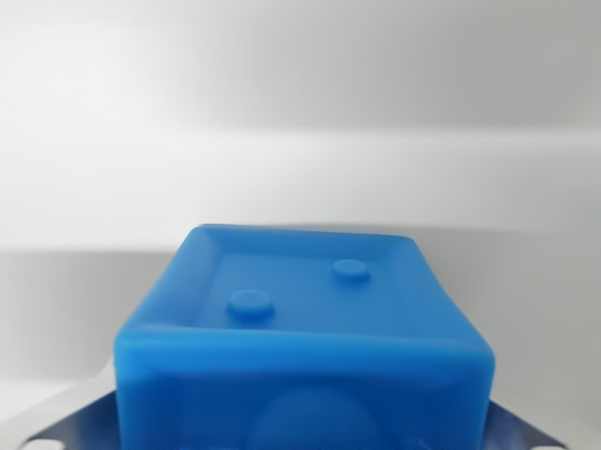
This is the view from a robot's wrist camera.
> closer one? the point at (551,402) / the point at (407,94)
the point at (407,94)
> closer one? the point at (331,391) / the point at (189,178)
the point at (331,391)
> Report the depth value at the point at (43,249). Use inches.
4.5 inches
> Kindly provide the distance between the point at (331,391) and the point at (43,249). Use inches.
3.2 inches
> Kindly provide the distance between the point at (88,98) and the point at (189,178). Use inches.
1.1 inches
